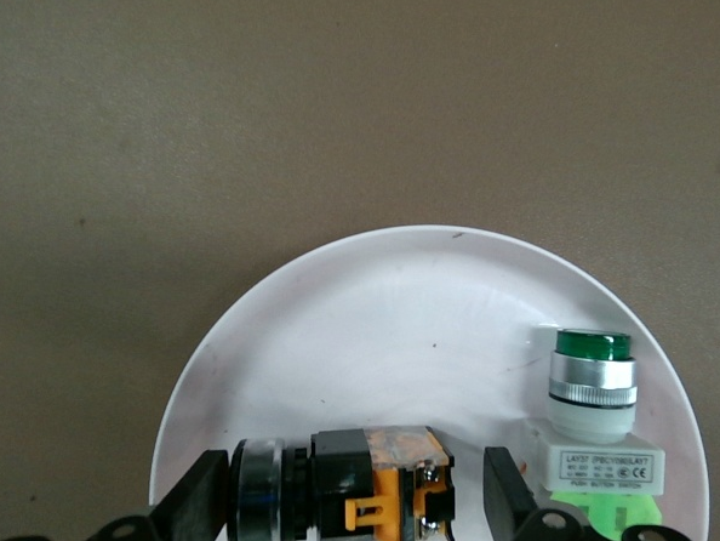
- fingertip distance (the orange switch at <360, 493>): 2.7 cm
